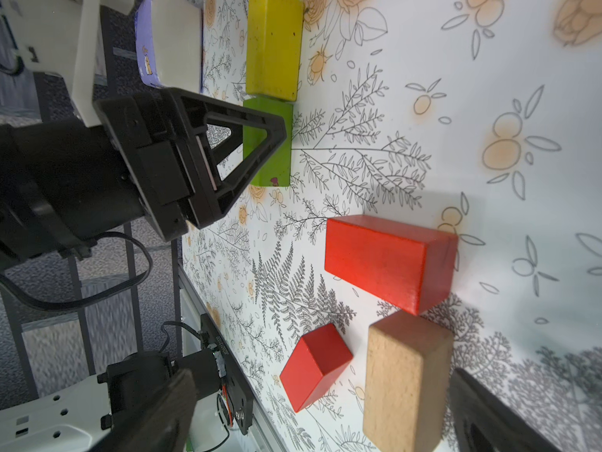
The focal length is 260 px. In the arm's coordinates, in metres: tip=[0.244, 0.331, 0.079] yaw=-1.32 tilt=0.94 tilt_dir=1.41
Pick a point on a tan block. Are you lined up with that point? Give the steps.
Tan block: at (410, 345)
Spot straight below the gripper: (387, 345)
Offset right in the picture: about 0.009 m
Offset up in the picture: about 0.003 m
Picture right, in the arm's axes = (cos(yaw), sin(yaw)) = (cos(-1.32), sin(-1.32)) = (0.248, -0.969)
Picture up, in the arm's axes = (-sin(yaw), cos(yaw)) = (0.969, 0.248)
Move = offset right * picture right + offset up * picture up = 0.009 * (0.248, -0.969) + 0.003 * (0.969, 0.248) = (0.005, -0.008) m
Target = tip + move = (0.244, 0.331) + (0.005, -0.008) = (0.249, 0.323) m
Distance to move = sqrt(0.005^2 + (-0.008)^2) = 0.009 m
Lined up (within 0.02 m)? 0.009 < 0.02, so yes
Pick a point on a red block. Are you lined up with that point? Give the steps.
Red block: at (392, 257)
Spot straight below the gripper: (387, 345)
Offset right in the picture: about 0.000 m
Offset up in the picture: about 0.038 m
Picture right, in the arm's axes = (cos(yaw), sin(yaw)) = (cos(-1.32), sin(-1.32)) = (0.248, -0.969)
Picture up, in the arm's axes = (-sin(yaw), cos(yaw)) = (0.969, 0.248)
Move = offset right * picture right + offset up * picture up = 0.000 * (0.248, -0.969) + 0.038 * (0.969, 0.248) = (0.037, 0.009) m
Target = tip + move = (0.244, 0.331) + (0.037, 0.009) = (0.281, 0.340) m
Distance to move = sqrt(0.037^2 + 0.009^2) = 0.038 m
Lined up (within 0.02 m)? 0.038 >= 0.02, so no
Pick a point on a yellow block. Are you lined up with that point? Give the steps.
Yellow block: at (276, 16)
Spot straight below the gripper: (387, 345)
Offset right in the picture: about -0.101 m
Offset up in the picture: about 0.174 m
Picture right, in the arm's axes = (cos(yaw), sin(yaw)) = (cos(-1.32), sin(-1.32)) = (0.248, -0.969)
Picture up, in the arm's axes = (-sin(yaw), cos(yaw)) = (0.969, 0.248)
Move = offset right * picture right + offset up * picture up = -0.101 * (0.248, -0.969) + 0.174 * (0.969, 0.248) = (0.144, 0.141) m
Target = tip + move = (0.244, 0.331) + (0.144, 0.141) = (0.388, 0.472) m
Distance to move = sqrt(0.144^2 + 0.141^2) = 0.202 m
Lined up (within 0.02 m)? 0.202 >= 0.02, so no
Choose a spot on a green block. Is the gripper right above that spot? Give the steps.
Green block: at (273, 175)
Spot straight below the gripper: (387, 345)
Offset right in the picture: about -0.123 m
Offset up in the picture: about 0.079 m
Picture right, in the arm's axes = (cos(yaw), sin(yaw)) = (cos(-1.32), sin(-1.32)) = (0.248, -0.969)
Picture up, in the arm's axes = (-sin(yaw), cos(yaw)) = (0.969, 0.248)
Move = offset right * picture right + offset up * picture up = -0.123 * (0.248, -0.969) + 0.079 * (0.969, 0.248) = (0.046, 0.139) m
Target = tip + move = (0.244, 0.331) + (0.046, 0.139) = (0.290, 0.470) m
Distance to move = sqrt(0.046^2 + 0.139^2) = 0.146 m
Lined up (within 0.02 m)? 0.146 >= 0.02, so no
